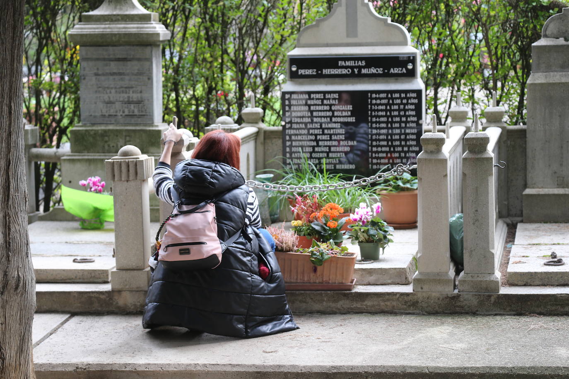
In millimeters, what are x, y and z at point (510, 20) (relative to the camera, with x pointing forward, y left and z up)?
(10352, -3097, 2325)

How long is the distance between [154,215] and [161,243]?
156 inches

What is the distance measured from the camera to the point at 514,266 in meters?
5.97

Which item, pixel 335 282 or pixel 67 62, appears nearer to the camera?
pixel 335 282

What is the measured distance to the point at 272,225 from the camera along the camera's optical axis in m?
8.15

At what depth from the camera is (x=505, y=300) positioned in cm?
563

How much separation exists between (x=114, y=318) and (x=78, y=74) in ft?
18.7

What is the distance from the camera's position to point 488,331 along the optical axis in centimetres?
525

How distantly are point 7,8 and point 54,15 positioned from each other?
24.9 ft

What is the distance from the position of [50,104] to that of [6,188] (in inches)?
302

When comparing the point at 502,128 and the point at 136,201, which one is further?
the point at 502,128

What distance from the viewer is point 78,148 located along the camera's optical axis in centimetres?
930

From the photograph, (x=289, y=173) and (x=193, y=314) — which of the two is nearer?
(x=193, y=314)

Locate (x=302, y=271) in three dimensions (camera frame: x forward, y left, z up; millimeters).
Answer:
(5926, -141, -642)

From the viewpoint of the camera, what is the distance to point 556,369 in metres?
4.48

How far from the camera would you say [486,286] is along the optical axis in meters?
5.66

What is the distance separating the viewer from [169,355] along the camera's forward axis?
4977mm

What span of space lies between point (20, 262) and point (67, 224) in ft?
16.1

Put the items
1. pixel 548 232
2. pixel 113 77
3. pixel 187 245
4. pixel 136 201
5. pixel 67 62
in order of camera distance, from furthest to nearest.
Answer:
1. pixel 67 62
2. pixel 113 77
3. pixel 548 232
4. pixel 136 201
5. pixel 187 245

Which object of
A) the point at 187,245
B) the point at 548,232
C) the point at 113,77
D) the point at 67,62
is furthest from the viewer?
the point at 67,62

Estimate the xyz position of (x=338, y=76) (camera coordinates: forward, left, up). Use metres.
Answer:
(8.43, -0.61, 1.26)

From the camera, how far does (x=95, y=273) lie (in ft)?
20.9

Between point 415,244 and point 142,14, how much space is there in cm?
446
